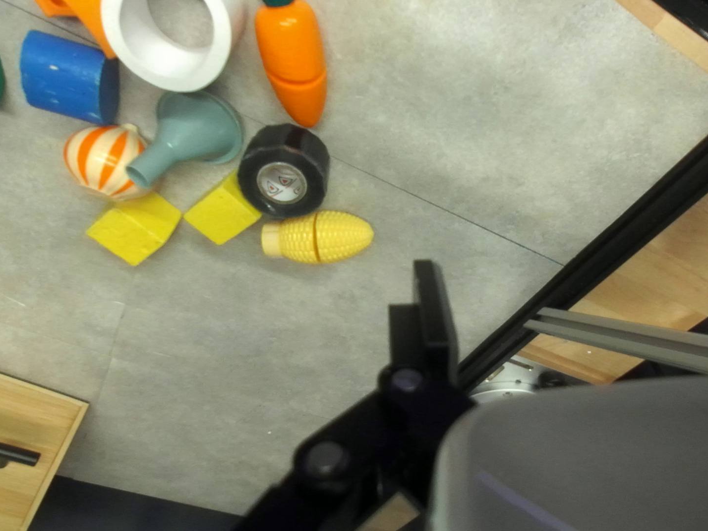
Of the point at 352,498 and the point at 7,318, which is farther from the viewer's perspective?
the point at 7,318

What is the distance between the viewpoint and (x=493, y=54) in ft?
0.988

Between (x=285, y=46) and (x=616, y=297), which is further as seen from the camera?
(x=616, y=297)

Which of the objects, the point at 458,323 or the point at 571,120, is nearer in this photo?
the point at 571,120

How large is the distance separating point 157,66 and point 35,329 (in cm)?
33.4

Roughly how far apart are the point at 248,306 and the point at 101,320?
139 mm

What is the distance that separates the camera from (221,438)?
62.9 centimetres

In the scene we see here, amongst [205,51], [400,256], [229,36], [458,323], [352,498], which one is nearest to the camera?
[352,498]

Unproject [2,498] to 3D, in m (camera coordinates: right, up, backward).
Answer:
(-0.319, -0.213, -0.507)

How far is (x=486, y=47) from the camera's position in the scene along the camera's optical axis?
11.77 inches

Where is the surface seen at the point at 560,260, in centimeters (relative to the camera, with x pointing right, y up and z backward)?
(16.1, 0.4, -40.2)

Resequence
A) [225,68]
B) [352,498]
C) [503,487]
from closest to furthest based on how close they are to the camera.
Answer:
[503,487]
[352,498]
[225,68]

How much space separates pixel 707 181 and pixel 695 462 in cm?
32.3

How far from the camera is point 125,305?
47.8cm

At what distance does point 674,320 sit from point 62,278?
0.514 meters

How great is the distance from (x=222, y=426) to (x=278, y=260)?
0.902ft

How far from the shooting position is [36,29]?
1.036 feet

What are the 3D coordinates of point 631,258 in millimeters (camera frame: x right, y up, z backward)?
(211, 5, -388)

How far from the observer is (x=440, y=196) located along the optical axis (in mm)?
372

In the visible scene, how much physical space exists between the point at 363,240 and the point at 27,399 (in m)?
0.418

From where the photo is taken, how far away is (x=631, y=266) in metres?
0.394

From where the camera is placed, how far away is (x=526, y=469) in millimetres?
69

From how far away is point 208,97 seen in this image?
328mm
